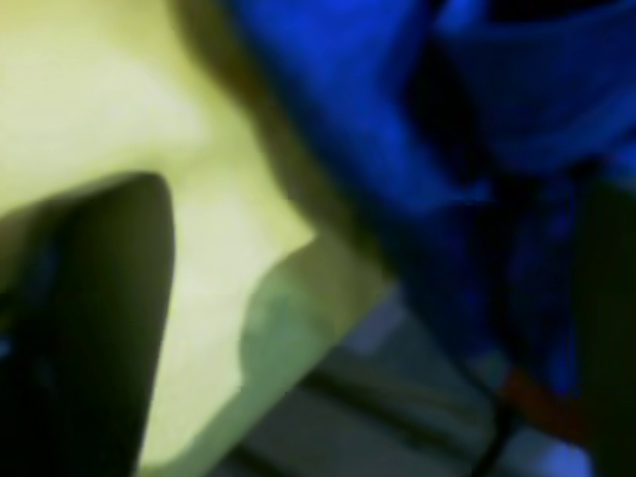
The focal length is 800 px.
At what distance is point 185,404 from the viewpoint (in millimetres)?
126

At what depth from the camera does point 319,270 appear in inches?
5.46

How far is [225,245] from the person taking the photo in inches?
4.86

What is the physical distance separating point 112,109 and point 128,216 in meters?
0.017

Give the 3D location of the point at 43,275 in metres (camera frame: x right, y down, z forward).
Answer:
(-0.025, 0.004, 0.078)

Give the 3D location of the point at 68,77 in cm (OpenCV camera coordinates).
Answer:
(-3.0, -1.9, 10.0)

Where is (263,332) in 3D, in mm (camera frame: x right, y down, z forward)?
(-9, 16, 134)

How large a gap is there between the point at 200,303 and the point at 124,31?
4.1 cm

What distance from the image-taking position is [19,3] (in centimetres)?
9.5

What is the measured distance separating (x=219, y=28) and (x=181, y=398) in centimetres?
5.6

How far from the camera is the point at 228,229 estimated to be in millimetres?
123

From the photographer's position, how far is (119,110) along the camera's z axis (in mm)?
106

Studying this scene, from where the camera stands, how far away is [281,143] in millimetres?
125

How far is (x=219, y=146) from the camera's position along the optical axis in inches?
4.62

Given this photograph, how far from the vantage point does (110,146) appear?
0.349 feet
